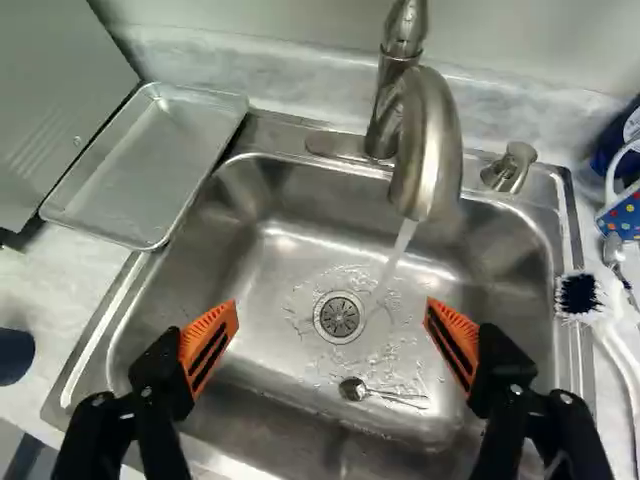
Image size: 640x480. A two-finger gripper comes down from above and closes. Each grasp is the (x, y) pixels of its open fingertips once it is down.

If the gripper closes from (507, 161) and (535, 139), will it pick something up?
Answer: No

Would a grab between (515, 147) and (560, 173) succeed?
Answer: No

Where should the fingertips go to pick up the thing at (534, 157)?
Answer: [[488, 153], [532, 181]]

